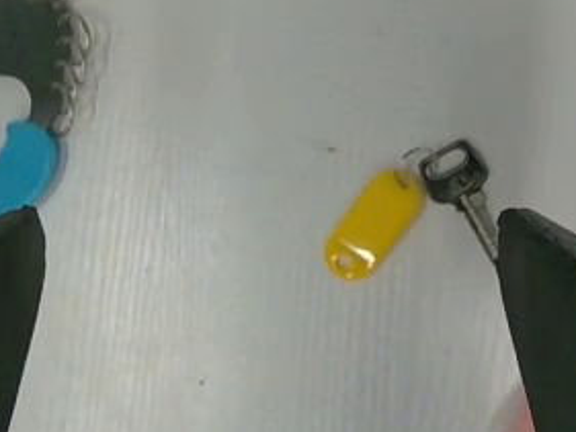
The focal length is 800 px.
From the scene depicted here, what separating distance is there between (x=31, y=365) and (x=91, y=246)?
58 mm

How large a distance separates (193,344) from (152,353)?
18 mm

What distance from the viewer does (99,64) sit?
0.332 metres

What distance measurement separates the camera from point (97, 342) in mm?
340

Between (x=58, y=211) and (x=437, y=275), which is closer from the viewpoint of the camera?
(x=437, y=275)

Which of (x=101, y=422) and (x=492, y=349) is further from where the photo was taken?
(x=101, y=422)

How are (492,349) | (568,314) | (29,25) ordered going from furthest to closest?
(29,25) → (492,349) → (568,314)

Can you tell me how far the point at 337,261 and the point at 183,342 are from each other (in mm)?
72

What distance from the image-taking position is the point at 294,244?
0.322m

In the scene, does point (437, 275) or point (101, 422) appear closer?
point (437, 275)

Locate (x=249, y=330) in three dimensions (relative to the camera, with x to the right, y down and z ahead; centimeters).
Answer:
(-1.6, 4.5, 32.8)

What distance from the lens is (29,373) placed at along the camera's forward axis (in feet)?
1.137

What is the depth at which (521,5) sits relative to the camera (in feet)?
0.986

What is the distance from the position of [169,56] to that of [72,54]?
0.042m

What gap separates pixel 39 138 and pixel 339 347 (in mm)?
149

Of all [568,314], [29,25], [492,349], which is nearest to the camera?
[568,314]

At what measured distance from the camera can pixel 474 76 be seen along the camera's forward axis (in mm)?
305

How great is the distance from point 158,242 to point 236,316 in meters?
0.044

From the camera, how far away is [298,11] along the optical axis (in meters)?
0.316

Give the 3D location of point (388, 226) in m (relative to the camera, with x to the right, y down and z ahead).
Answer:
(0.039, 0.003, 0.311)

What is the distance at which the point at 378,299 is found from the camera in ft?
1.042

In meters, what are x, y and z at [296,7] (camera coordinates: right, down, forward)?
(0.003, -0.084, 0.316)

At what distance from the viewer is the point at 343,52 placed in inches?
12.35
